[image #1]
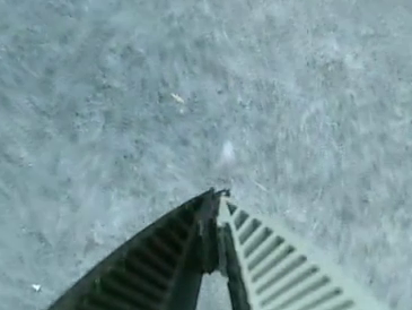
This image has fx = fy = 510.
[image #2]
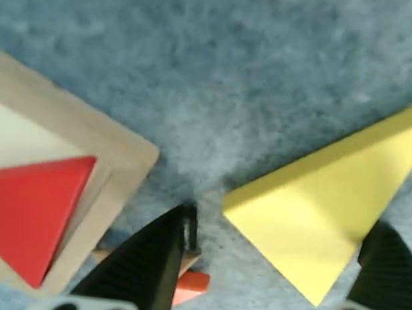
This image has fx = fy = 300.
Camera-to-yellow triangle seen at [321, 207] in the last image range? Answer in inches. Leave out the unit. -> 3.6
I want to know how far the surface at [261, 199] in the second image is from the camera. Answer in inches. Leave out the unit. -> 3.7
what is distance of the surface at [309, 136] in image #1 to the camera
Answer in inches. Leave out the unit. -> 6.2
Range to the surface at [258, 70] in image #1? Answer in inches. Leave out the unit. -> 6.2
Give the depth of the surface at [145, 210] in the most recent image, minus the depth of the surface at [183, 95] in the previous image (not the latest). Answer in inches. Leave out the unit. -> -1.7
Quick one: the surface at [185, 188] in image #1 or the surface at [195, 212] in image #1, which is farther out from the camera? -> surface at [185, 188] in image #1
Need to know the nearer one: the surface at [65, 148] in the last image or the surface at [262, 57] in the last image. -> surface at [262, 57] in the last image
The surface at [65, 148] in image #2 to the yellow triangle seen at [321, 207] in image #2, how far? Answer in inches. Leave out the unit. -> 3.4
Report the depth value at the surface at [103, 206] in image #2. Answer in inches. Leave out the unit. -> 4.3
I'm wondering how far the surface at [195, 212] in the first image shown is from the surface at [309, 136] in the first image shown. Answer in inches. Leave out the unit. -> 2.1
